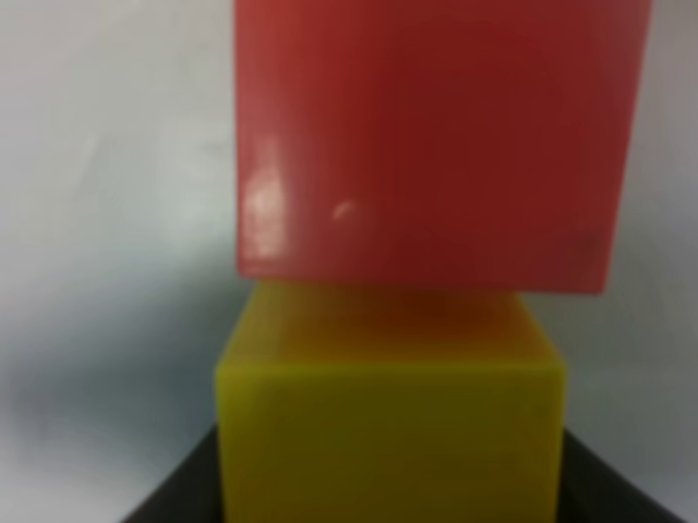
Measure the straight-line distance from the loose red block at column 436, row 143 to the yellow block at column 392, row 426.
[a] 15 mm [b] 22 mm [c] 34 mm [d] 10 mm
c
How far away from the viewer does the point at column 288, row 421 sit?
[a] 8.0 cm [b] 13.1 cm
a
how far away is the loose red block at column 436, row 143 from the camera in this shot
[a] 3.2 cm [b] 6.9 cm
b
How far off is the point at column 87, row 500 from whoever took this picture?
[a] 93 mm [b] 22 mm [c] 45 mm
a
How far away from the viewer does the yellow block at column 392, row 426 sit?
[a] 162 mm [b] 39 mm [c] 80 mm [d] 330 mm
c
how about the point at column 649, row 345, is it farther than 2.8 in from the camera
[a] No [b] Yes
b
